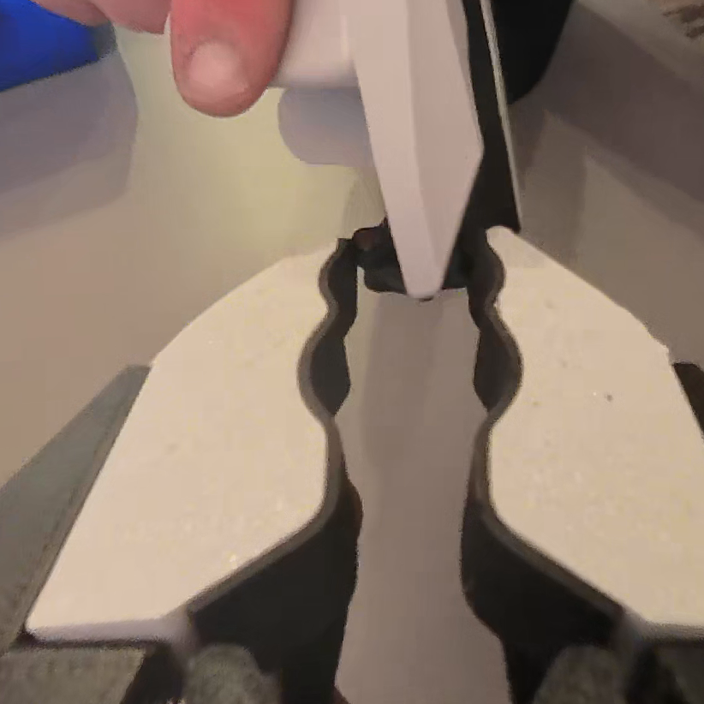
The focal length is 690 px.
The distance between the lens and the point at (117,615) is 0.067 metres.
Depth comparison of the point at (659,445) and the point at (139,162): the farther is the point at (139,162).
Depth comparison of the point at (307,468) and the point at (74,122): the farther is the point at (74,122).
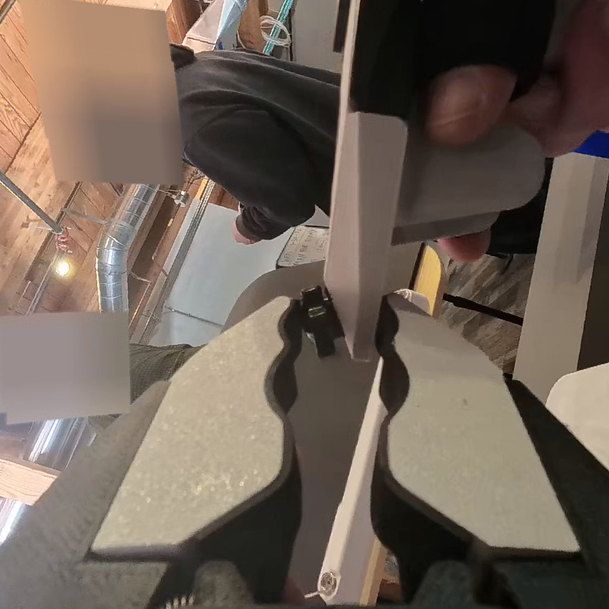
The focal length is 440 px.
The distance between the lens and the point at (411,326) is 0.108 metres.
Depth comparison of the point at (142,311) and the point at (516,4): the farther is the point at (142,311).
Depth comparison of the screw at (317,318) and the point at (452,424): the farther is the screw at (317,318).
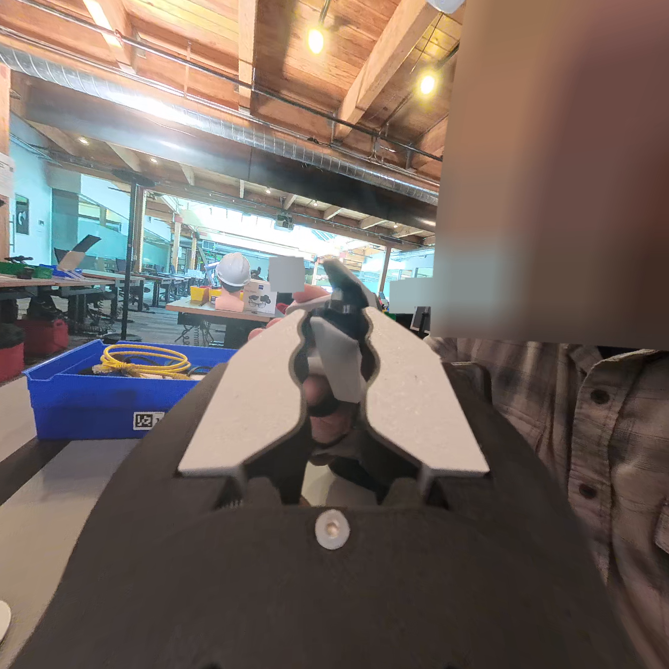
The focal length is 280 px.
The distance between the lens and the point at (384,19) is 2.508 metres.
Depth comparison of the pale grey table at (32,507) and the blue bin at (83,398): the farther is the blue bin.
Depth comparison of the point at (81,108) and the point at (419,410): the farther is the point at (81,108).
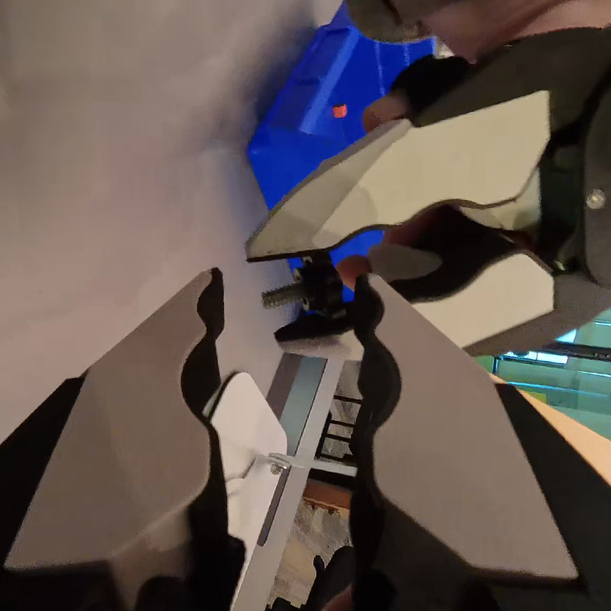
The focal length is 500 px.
The distance between the lens and the point at (215,36) is 0.331 metres.
Depth comparison of the point at (415,576) and the thumbscrew at (299,294): the farther is the thumbscrew at (299,294).
Depth comparison of the point at (2,109) and the point at (61,322): the farther is the point at (61,322).
